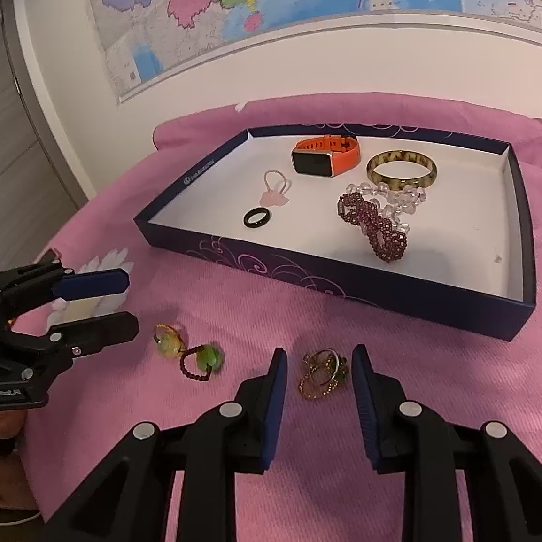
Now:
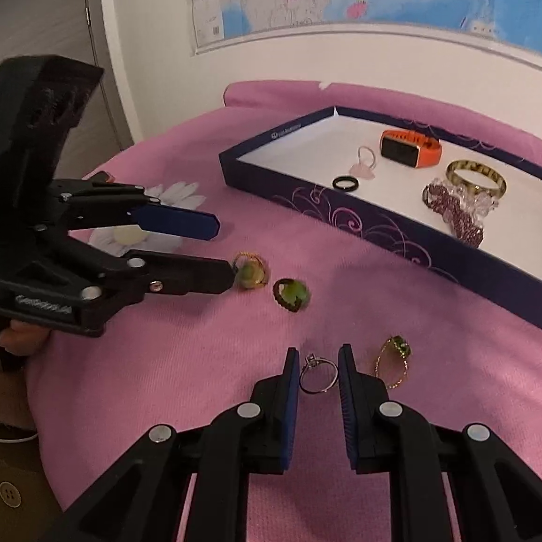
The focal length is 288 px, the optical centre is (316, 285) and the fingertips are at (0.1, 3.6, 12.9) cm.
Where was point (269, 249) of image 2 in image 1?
[187, 312]
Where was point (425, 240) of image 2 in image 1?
[331, 273]
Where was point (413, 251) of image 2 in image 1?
[323, 285]
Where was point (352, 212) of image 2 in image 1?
[252, 257]
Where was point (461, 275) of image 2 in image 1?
[382, 300]
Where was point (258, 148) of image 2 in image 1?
[170, 201]
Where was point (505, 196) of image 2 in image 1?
[436, 181]
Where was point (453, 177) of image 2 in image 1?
[373, 175]
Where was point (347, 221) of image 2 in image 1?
[252, 265]
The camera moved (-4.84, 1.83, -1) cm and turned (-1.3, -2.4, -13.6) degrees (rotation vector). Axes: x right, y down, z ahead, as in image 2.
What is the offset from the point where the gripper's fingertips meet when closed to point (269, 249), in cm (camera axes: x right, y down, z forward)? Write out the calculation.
Match in image 1: (187, 312)
Lens distortion: too large to triangulate
Depth by eye ≈ 19.0 cm
Right of the camera = (x - centre x) · depth / focal length = (269 - 316) · 19.0 / 288 = -3.1 cm
Down from the camera = (y - centre y) · depth / focal length = (249 - 285) · 19.0 / 288 = -2.4 cm
Offset = (right, down, depth) - fingertips = (-3.1, -2.4, 19.0) - (0.1, 3.6, 12.9) = (-3.2, -6.0, 6.1) cm
Between the fingers? no
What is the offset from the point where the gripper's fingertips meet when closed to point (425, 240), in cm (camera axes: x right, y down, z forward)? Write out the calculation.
Match in image 1: (331, 273)
Lens distortion: too large to triangulate
Depth by eye ≈ 15.6 cm
Right of the camera ≈ 6.3 cm
Down from the camera ≈ -2.6 cm
Offset = (right, down, depth) - fingertips = (6.3, -2.6, 15.6) - (0.1, 3.6, 12.9) = (6.2, -6.2, 2.7) cm
Between the fingers? no
